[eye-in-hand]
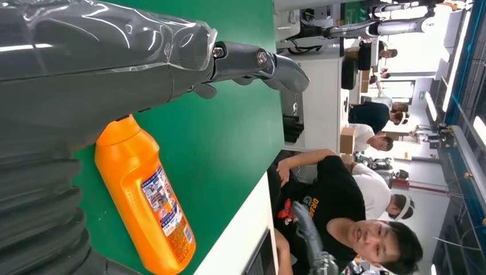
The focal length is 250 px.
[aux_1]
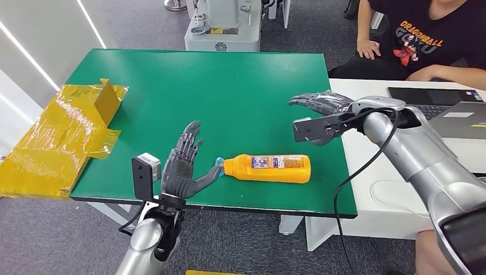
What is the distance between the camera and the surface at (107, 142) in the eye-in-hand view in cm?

28.6 centimetres

